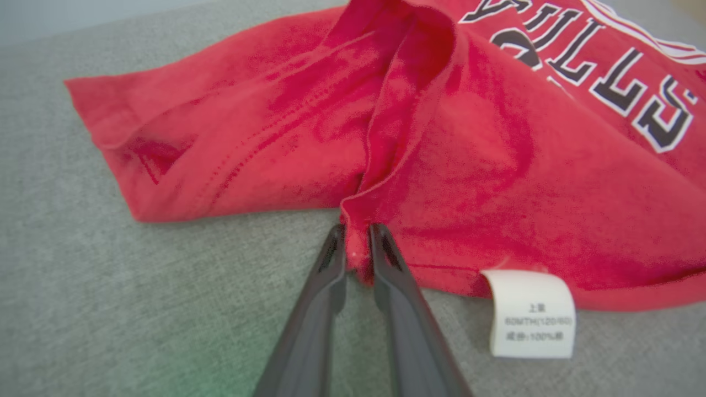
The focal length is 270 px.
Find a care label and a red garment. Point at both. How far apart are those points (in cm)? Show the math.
Care label: at (533, 332), depth ≈ 7.8 cm
Red garment: at (361, 108), depth ≈ 10.4 cm
Difference across the image ≈ 8.9 cm
Depth difference = 10.4 - 7.8 = 2.6 cm
Total distance = √(difference across the image² + depth difference²) = √(8.9² + 2.6²) = 9.3 cm
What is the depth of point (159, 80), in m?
0.108
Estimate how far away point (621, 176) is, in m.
0.089
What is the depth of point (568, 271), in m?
0.094
